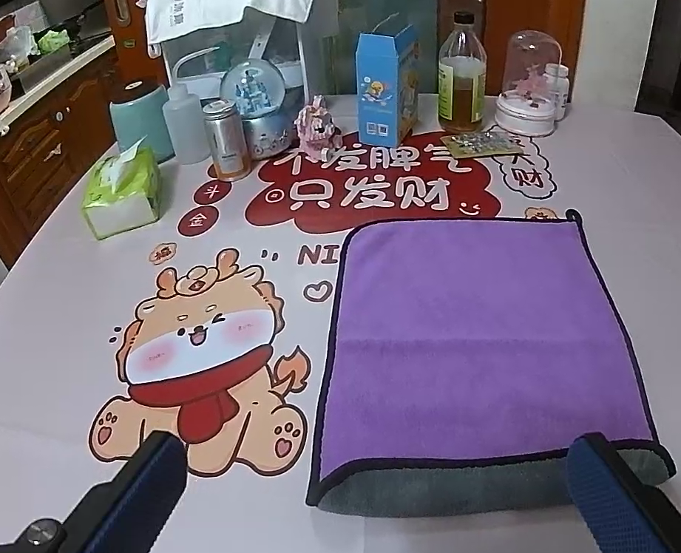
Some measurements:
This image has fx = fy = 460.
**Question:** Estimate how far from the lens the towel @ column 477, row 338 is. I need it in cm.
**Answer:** Somewhere near 40.1 cm.

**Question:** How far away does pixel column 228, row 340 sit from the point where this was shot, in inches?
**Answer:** That's 17.1 in.

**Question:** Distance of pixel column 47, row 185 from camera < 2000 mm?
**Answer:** yes

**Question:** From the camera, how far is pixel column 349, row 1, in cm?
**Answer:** It's roughly 76.0 cm from the lens.

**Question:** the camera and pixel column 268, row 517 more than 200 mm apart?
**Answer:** yes

